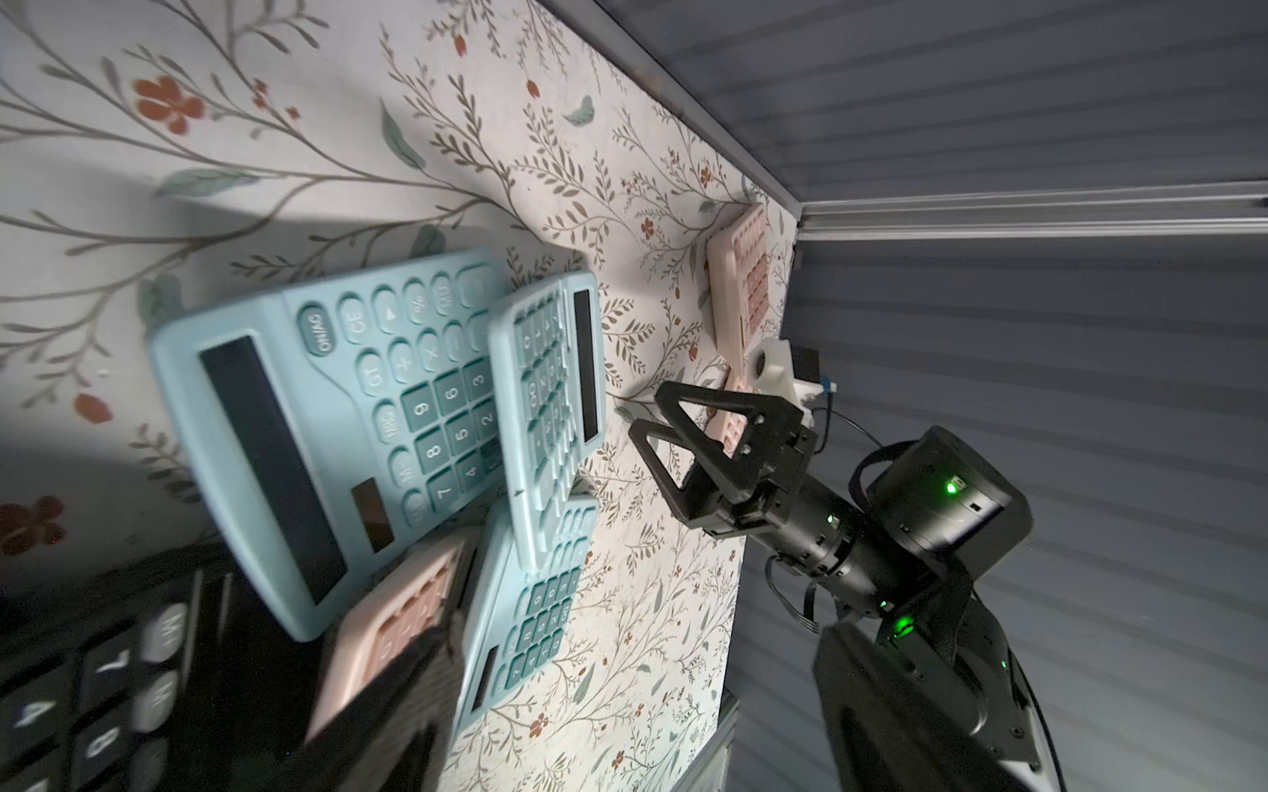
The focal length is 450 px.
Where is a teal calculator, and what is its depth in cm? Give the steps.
Position in the image: (543, 325)
Endpoints: (540, 280), (562, 518)
Size in the image = √((562 − 540)² + (518 − 280)²) = 239 px
Physical size ≈ 11.5 cm
Depth = focal length × physical size ÷ size in the image = 450 × 11.5 ÷ 239 = 21.7 cm
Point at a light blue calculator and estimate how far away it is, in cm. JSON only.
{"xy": [327, 383], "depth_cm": 17.1}
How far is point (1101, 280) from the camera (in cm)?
46.9
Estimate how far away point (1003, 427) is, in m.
0.52
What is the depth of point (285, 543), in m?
0.16
